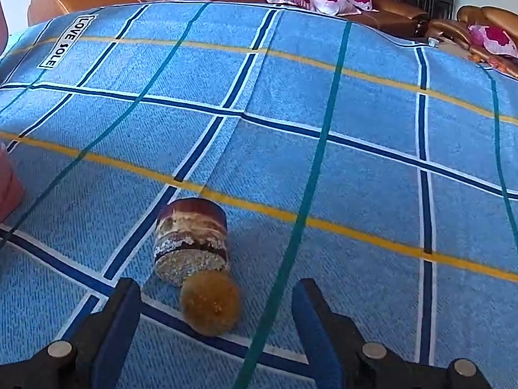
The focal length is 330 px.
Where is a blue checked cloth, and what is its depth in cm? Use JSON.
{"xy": [396, 172], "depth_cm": 19.9}
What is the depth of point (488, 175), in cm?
19.0
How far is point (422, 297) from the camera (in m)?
0.14
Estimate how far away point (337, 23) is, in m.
0.28
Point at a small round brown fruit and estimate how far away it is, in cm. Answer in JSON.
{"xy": [208, 293], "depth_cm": 12.5}
